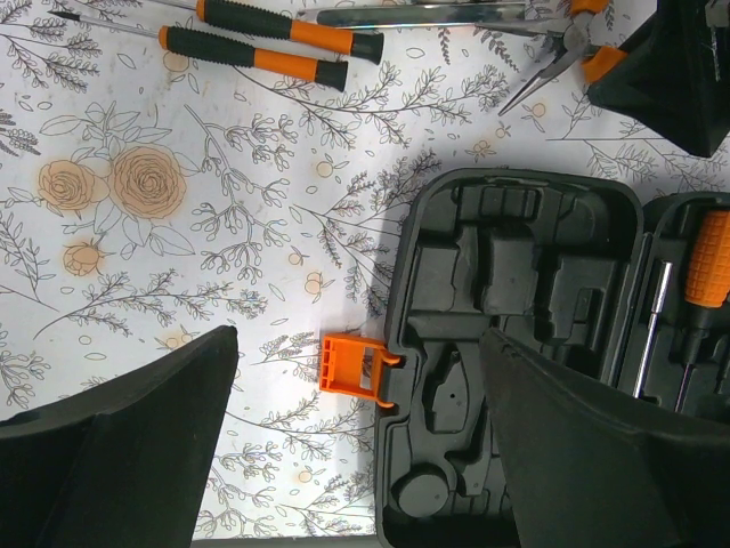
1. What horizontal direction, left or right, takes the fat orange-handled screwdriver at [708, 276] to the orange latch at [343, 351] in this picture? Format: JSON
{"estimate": "left"}
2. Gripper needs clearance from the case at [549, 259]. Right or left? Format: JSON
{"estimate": "left"}
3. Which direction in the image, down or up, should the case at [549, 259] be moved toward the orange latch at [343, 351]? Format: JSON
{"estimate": "down"}
